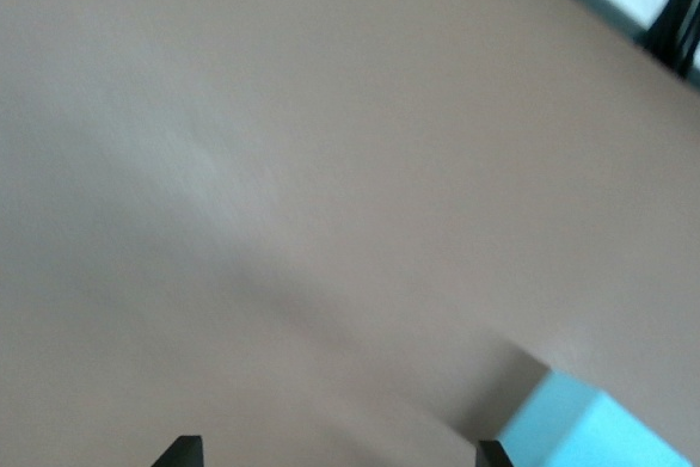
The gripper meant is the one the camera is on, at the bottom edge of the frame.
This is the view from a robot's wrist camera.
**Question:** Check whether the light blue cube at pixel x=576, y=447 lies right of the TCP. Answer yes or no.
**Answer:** Yes.

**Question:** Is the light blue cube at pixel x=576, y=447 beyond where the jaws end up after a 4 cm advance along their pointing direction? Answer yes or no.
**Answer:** Yes.

